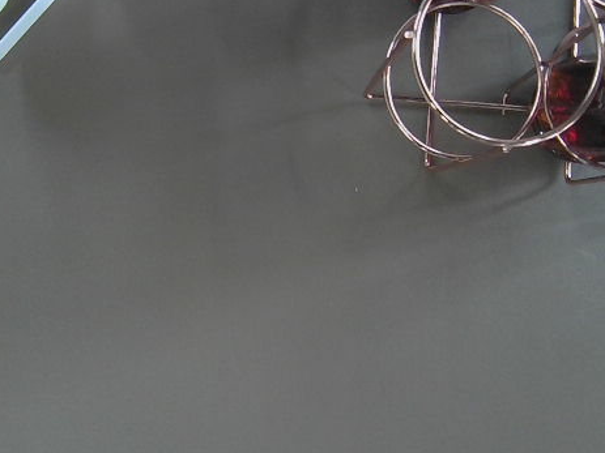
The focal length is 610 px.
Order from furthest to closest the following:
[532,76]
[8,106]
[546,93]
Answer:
[532,76]
[8,106]
[546,93]

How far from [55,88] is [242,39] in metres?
0.122

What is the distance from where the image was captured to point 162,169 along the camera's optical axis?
0.377 metres

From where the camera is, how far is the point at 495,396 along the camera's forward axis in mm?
393

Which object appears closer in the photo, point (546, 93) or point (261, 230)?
point (546, 93)

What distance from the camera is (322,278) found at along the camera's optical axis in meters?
0.385

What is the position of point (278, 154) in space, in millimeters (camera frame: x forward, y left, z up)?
(383, 15, 45)

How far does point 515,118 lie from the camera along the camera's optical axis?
396mm

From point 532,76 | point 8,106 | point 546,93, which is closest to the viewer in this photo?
point 546,93

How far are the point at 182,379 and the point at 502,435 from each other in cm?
20.4

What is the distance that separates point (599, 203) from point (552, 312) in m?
0.076

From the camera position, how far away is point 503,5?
39.7 cm

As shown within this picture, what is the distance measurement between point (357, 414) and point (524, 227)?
0.159 m

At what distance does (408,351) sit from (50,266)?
0.756 ft

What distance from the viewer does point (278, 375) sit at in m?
0.382

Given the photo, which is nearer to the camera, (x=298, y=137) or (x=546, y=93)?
(x=546, y=93)

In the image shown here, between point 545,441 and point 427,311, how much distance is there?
0.111m

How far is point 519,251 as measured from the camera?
0.396 meters

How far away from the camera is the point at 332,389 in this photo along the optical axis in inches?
15.13

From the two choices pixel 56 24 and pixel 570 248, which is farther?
pixel 570 248

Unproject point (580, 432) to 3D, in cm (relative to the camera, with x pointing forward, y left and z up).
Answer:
(39.7, -17.5, -13.0)

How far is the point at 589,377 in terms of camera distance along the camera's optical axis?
1.307 ft

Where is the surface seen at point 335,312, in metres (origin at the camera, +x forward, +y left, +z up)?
(0.385, -0.020, -0.054)
